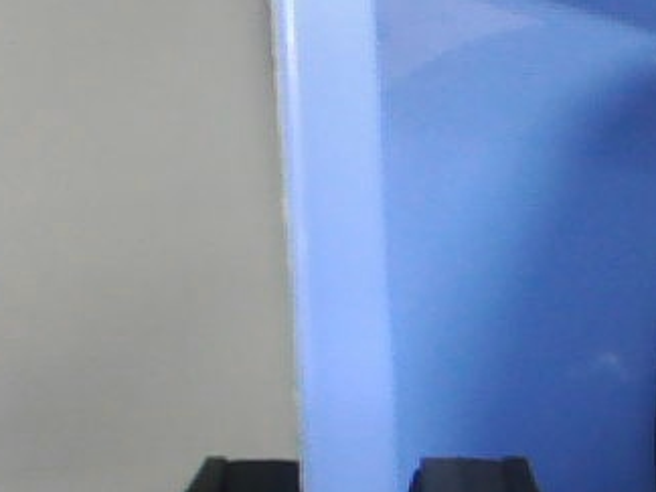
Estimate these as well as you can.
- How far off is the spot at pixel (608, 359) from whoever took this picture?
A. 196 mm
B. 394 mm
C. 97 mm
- A
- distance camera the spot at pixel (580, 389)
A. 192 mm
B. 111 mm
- A
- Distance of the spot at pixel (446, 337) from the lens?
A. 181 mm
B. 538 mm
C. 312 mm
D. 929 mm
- A
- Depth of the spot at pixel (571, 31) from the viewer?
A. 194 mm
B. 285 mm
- A
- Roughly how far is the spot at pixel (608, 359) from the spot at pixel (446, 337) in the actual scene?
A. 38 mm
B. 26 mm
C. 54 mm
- A
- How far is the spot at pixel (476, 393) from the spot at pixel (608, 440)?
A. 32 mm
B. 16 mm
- A
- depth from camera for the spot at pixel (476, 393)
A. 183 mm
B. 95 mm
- A
